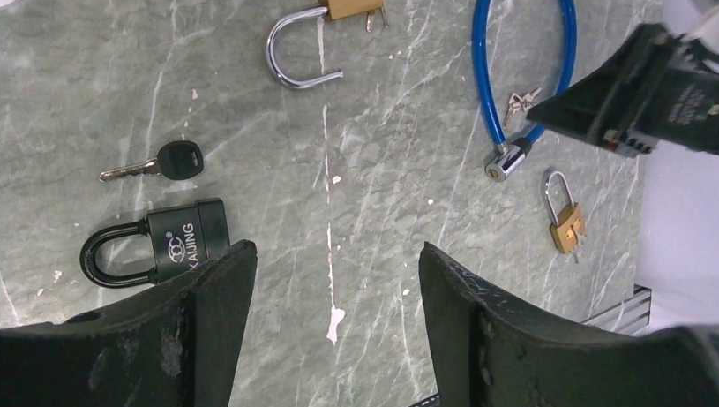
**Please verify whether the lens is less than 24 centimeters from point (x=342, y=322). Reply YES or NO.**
NO

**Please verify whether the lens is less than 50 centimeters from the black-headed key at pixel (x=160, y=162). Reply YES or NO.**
YES

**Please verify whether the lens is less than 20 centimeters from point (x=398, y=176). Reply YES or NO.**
NO

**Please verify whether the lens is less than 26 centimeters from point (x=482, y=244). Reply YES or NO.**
NO

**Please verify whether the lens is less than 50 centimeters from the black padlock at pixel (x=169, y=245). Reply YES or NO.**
YES

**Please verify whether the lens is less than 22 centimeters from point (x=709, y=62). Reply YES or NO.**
NO

